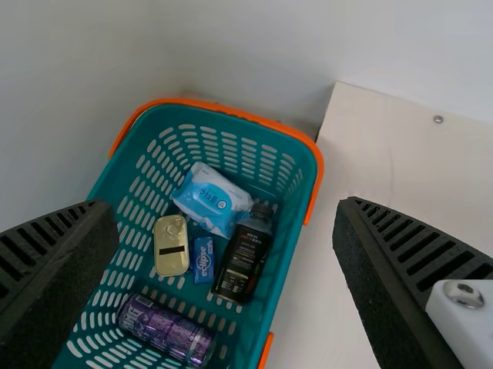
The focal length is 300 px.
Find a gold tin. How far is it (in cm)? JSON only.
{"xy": [171, 237], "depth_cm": 50.6}
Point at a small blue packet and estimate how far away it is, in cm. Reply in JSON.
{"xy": [203, 261], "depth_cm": 51.2}
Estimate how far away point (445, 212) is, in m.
0.415
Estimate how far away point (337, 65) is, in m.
0.476
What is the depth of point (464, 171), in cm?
43.7
